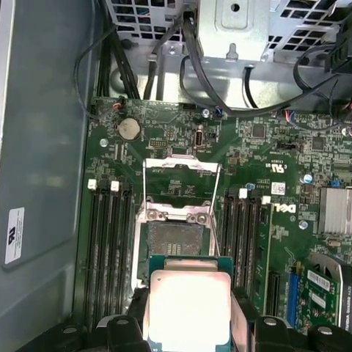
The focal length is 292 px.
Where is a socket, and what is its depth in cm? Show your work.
Pixel: (177, 242)
Endpoints: (147, 238), (204, 238)
Size in pixels = 204 - 147 = 57 px
Actual size ≈ 5.2 cm
Distance from the camera = focal length * actual size / size in pixels = 292 * 5.2 / 57 = 26.6 cm
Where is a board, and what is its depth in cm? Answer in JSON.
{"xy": [292, 157], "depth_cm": 27.7}
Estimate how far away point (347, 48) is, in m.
0.208
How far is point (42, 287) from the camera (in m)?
0.212
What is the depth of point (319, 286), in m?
0.226
